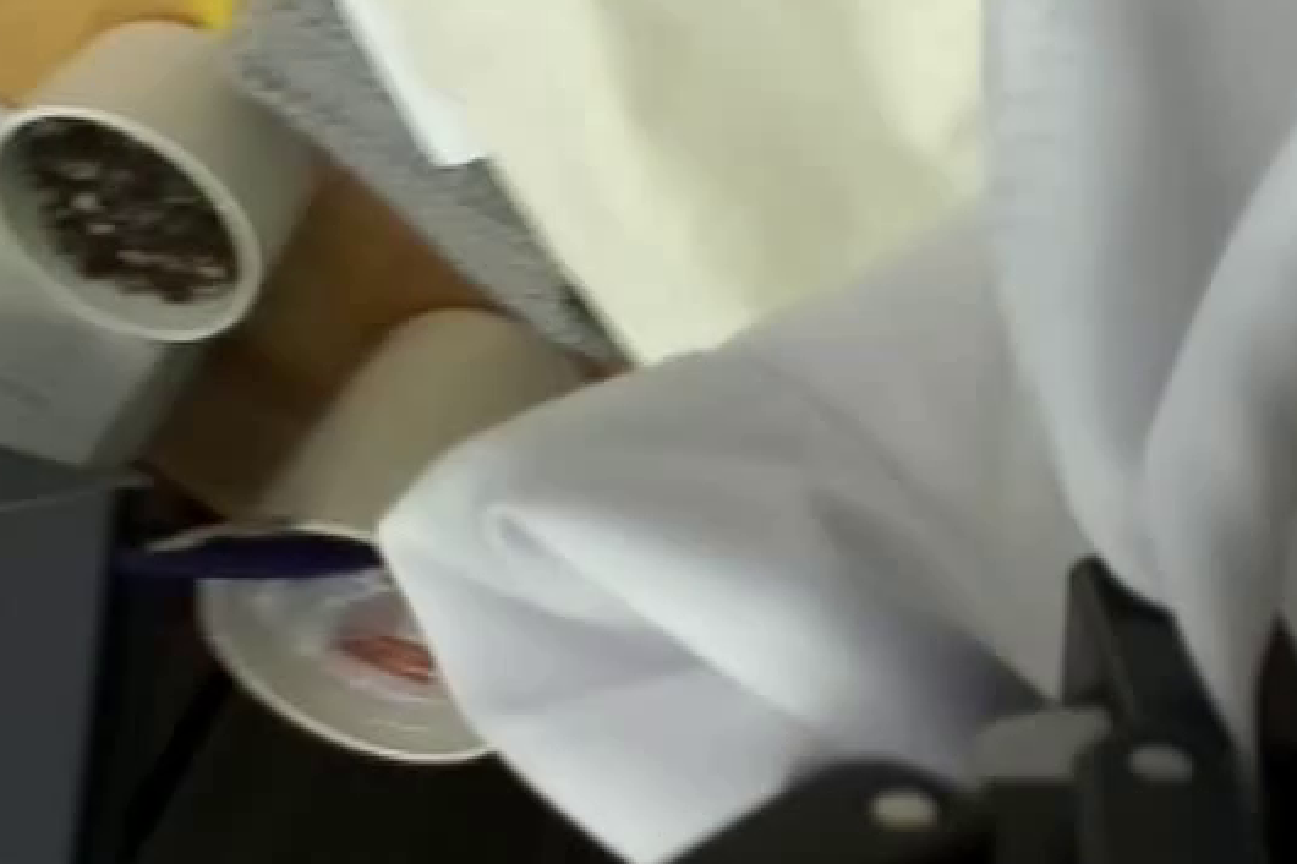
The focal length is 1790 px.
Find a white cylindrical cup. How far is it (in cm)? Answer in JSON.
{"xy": [135, 86], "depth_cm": 47.7}
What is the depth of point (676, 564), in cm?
16.9
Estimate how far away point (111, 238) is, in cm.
50.6
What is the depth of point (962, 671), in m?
0.17
